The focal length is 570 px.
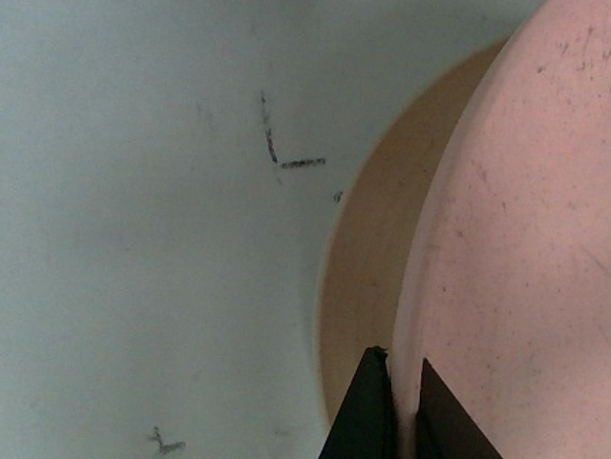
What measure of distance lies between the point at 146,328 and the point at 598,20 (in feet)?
0.542

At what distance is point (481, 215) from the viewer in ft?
0.405

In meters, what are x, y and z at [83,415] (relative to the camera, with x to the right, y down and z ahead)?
(-0.075, 0.063, 0.195)

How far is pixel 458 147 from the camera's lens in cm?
9.7

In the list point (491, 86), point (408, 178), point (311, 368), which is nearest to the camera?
point (491, 86)

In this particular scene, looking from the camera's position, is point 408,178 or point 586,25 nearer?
point 586,25

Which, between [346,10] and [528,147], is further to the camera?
[346,10]

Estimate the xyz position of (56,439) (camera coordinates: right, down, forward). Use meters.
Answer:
(-0.084, 0.071, 0.193)

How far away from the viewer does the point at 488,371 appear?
12.3 cm

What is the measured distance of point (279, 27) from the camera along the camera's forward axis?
21.8 centimetres

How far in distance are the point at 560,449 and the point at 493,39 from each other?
6.14 inches

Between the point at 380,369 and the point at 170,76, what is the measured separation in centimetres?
15.8

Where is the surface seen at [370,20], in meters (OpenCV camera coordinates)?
(0.025, -0.081, 0.220)

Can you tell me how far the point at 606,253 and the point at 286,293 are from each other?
0.347ft

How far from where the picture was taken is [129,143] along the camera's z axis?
20.8 centimetres

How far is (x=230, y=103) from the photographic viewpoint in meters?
0.213

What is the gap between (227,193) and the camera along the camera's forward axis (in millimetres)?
208

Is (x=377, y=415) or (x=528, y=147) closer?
(x=377, y=415)

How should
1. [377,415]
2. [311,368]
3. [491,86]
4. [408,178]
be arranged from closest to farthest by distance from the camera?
[377,415], [491,86], [408,178], [311,368]

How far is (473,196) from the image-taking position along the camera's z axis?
0.123 metres

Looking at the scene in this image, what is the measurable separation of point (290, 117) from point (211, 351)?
8.9 cm

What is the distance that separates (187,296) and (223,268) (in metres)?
0.016

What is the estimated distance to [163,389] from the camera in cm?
19.7
